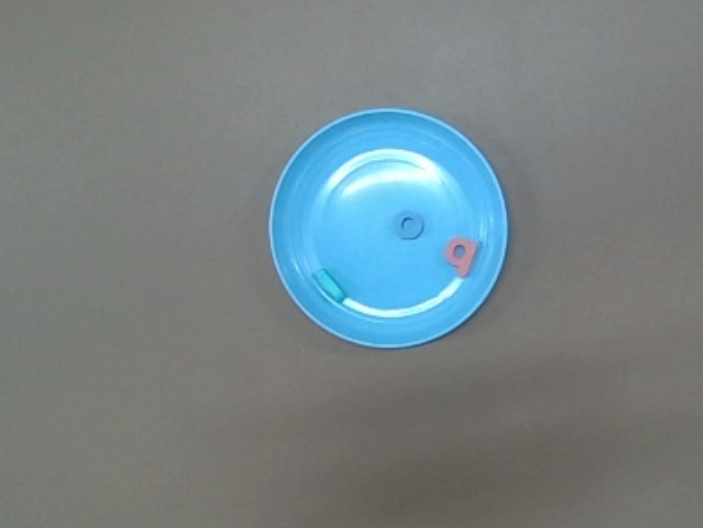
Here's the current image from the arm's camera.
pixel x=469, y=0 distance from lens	58 cm
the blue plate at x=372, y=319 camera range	60 cm
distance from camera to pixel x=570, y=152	58 cm
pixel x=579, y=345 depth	59 cm
